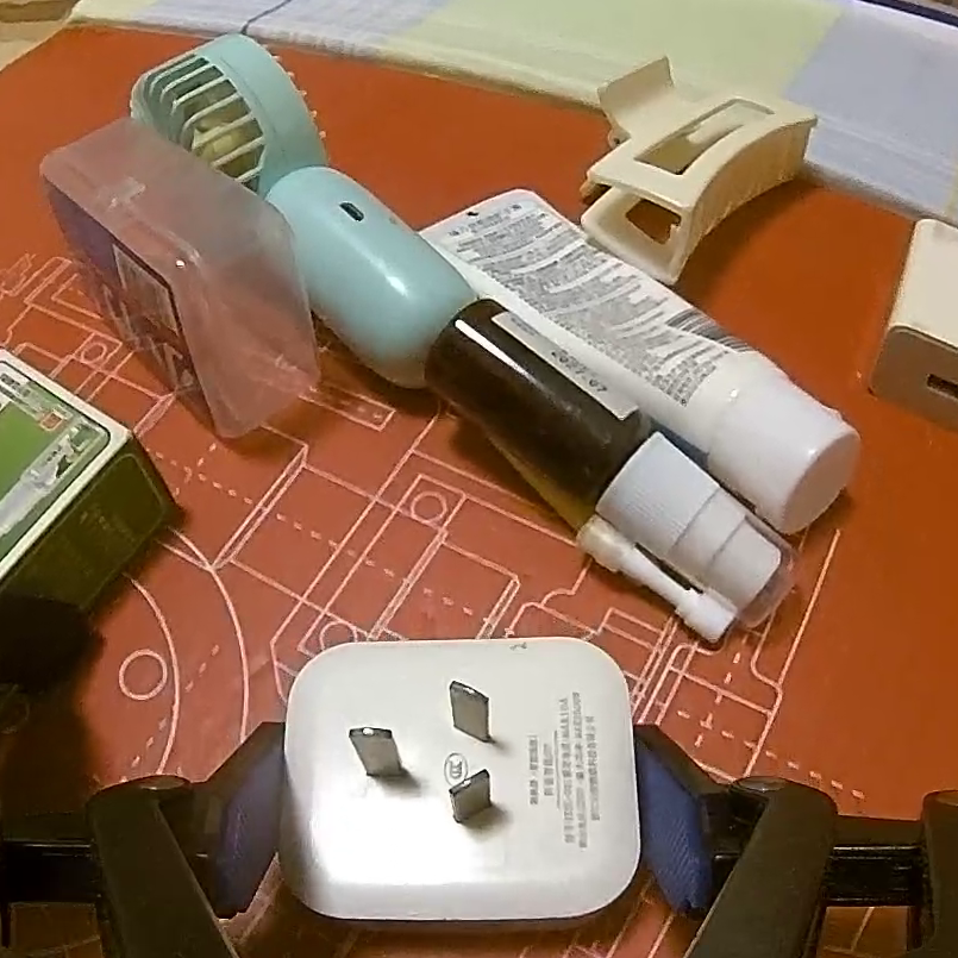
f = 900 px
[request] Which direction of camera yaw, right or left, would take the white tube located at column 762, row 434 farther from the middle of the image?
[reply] Left
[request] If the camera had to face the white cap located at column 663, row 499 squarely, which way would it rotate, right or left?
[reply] Right
